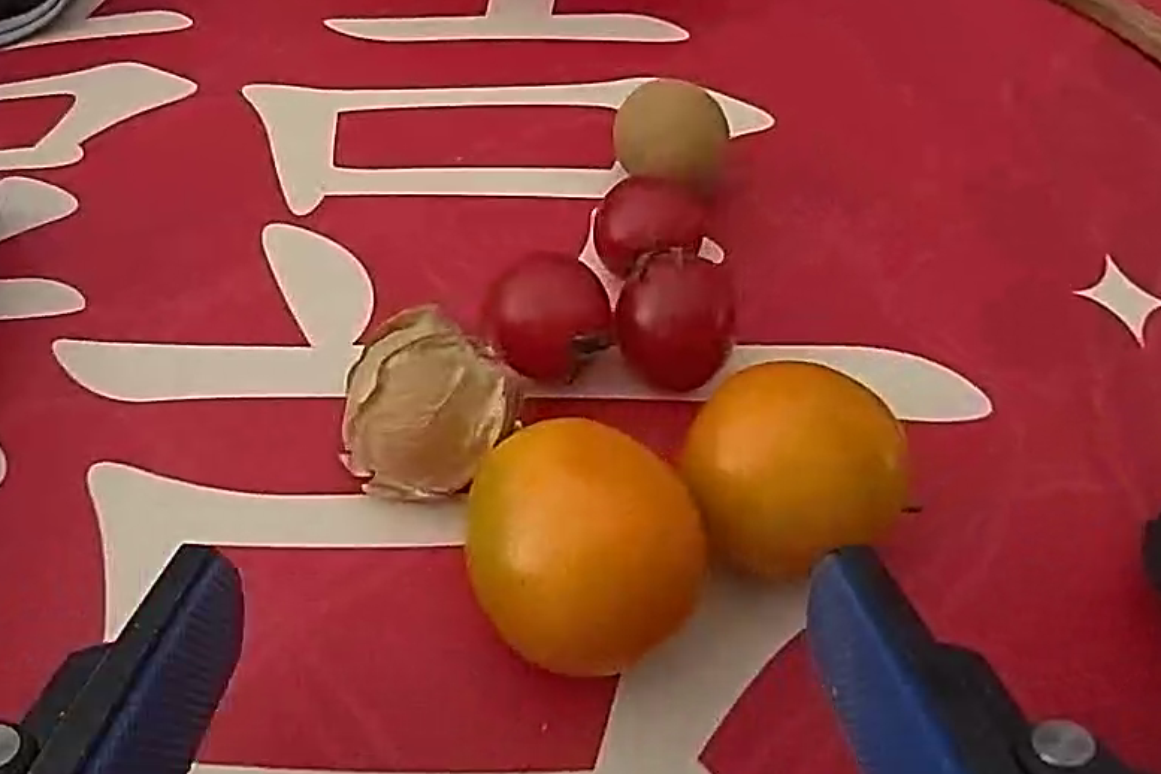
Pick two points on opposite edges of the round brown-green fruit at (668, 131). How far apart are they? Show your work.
Real size ≈ 2.5 cm
Edge pixels: (615, 118), (728, 146)
Apparent size = √((728 − 615)² + (146 − 118)²) = 116 px
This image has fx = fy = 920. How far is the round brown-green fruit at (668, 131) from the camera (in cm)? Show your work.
Depth = focal length × real size / apparent size = 920 × 2.5 / 116 = 19.8 cm
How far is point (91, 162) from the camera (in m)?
0.209
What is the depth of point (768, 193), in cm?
20.3
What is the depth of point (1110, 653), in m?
0.131
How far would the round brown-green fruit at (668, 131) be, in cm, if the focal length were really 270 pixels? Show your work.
Depth = focal length × real size / apparent size = 270 × 2.5 / 116 = 5.8 cm
